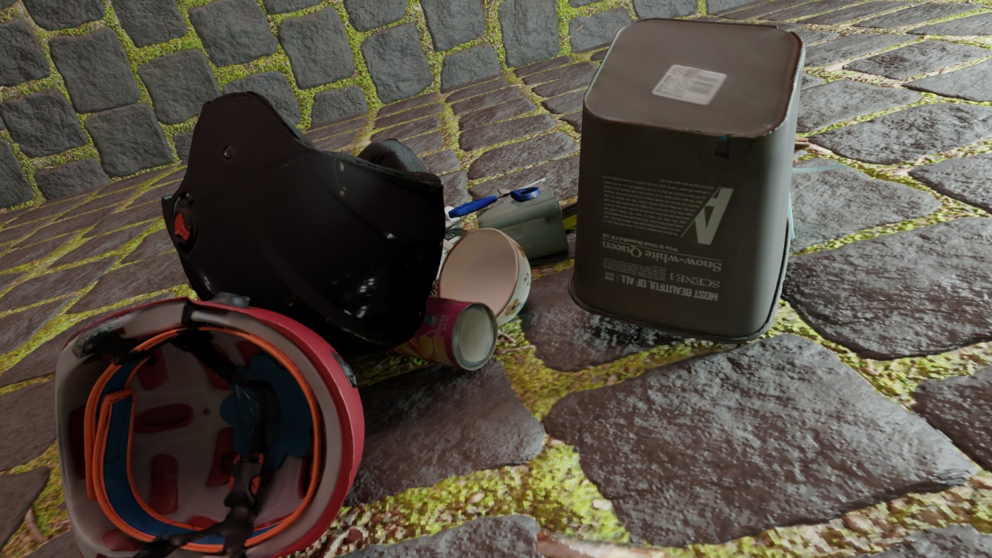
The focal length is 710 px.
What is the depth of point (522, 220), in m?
0.864
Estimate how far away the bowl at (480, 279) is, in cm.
79.2
